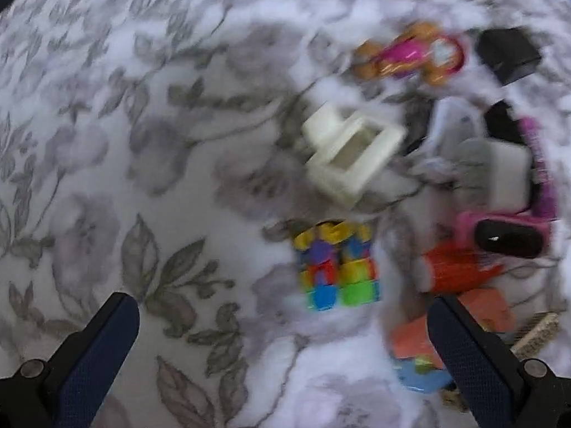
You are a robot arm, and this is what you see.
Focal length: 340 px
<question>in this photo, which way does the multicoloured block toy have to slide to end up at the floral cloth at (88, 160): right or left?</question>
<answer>Left</answer>
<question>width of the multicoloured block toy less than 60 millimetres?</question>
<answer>Yes</answer>
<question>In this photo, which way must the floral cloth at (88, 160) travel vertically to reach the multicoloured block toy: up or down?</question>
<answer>Down</answer>
